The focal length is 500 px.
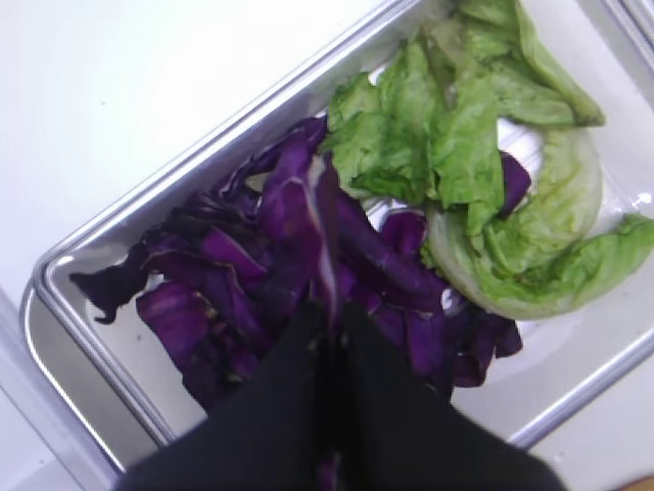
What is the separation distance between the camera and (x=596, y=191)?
0.631ft

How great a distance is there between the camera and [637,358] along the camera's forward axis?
0.673 ft

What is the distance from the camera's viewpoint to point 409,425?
6.8 centimetres

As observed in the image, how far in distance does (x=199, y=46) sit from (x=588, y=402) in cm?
20.9

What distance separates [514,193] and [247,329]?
0.359 feet

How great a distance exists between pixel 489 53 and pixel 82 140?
0.518 ft

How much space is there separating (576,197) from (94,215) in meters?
0.18

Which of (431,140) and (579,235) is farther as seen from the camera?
(579,235)

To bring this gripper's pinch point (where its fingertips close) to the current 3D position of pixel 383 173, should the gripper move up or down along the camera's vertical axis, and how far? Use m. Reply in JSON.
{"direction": "up", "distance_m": 0.045}

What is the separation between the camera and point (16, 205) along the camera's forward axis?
0.633ft

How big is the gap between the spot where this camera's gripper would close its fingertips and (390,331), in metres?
0.07

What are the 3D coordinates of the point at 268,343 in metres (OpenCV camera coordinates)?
(-0.021, 0.042, 0.174)

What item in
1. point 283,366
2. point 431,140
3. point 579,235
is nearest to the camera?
point 283,366

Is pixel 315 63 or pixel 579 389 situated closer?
pixel 315 63

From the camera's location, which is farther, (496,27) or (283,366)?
(496,27)

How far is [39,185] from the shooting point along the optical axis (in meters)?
0.19

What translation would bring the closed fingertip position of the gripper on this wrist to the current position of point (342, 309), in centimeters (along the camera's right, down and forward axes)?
(0.2, -0.9, -1.0)

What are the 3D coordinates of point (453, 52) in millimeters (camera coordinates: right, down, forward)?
(43, -58, 171)

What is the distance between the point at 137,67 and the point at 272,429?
0.17m

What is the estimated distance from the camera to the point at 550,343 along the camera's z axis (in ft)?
0.67

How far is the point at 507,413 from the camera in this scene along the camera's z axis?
20.2 centimetres

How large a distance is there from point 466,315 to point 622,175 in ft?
0.28

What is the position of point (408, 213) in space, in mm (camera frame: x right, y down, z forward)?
(30, -3, 185)

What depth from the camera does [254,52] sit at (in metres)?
0.20

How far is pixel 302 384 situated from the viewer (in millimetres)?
80

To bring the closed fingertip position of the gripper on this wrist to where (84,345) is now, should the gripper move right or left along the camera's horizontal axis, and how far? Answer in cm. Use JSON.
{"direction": "left", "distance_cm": 7.2}

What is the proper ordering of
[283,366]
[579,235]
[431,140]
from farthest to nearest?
1. [579,235]
2. [431,140]
3. [283,366]
